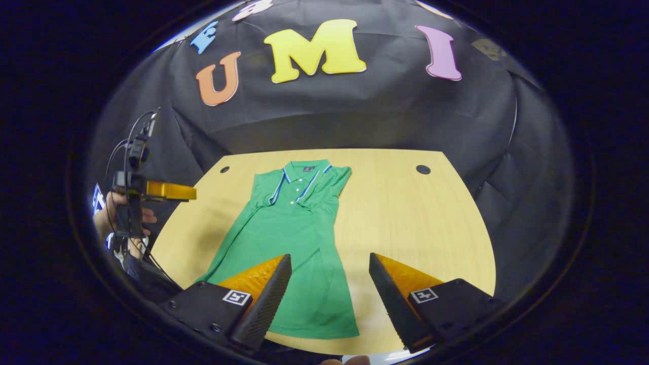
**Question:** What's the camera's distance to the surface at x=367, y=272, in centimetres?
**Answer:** 26.2 centimetres.

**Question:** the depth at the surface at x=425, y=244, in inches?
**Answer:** Roughly 11.1 inches.

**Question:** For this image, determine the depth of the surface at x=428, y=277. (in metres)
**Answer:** Its depth is about 0.082 metres.

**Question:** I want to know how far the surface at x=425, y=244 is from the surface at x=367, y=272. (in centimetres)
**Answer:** ~14.3 centimetres

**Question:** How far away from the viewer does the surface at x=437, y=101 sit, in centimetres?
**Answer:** Approximately 39.8 centimetres.

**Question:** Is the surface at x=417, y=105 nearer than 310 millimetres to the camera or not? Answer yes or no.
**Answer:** No

